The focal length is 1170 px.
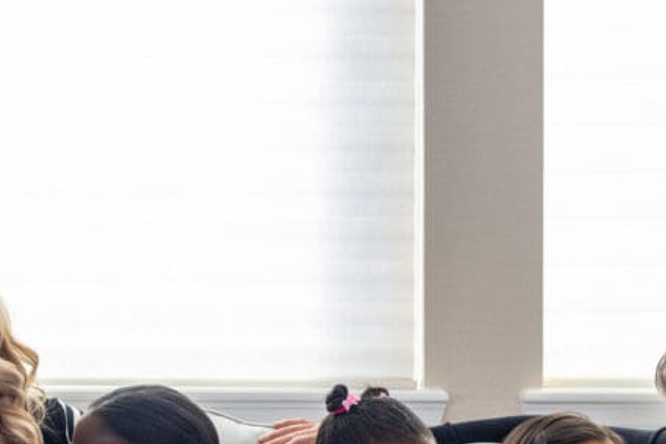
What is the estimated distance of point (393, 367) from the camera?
281cm

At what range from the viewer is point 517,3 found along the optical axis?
2825 millimetres

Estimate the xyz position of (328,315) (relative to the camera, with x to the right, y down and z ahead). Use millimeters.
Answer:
(-11, 226, 2820)

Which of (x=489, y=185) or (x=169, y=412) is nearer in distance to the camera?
(x=169, y=412)

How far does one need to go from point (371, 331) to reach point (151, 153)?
68 centimetres

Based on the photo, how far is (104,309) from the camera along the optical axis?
2790mm

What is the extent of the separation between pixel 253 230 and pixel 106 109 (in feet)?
1.51

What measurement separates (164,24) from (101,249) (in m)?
0.56

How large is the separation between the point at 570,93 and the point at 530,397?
2.49 feet

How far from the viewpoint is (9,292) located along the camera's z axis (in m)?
2.78

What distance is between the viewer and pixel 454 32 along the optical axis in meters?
2.81

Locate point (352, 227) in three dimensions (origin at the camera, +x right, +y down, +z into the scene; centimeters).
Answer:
(5, 2, 284)

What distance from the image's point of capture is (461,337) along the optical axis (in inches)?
109

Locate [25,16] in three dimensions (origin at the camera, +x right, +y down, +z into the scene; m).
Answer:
(-0.74, -0.49, 2.85)

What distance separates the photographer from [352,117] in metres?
2.87

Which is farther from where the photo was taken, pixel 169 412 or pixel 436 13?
pixel 436 13

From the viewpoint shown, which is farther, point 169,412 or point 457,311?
point 457,311

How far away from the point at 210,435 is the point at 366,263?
1099 mm

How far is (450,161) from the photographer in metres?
2.78

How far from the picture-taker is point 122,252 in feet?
9.22

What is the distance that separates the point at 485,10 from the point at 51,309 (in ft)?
4.08
